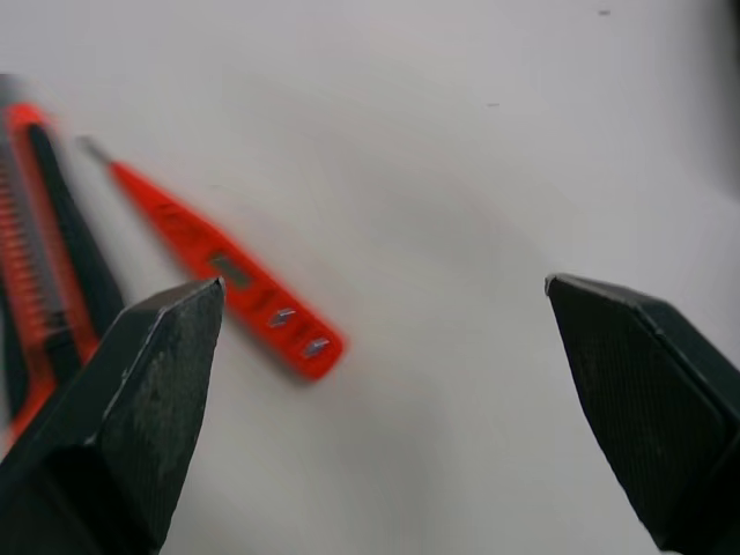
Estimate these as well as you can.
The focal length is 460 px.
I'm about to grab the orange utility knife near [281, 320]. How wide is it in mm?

18

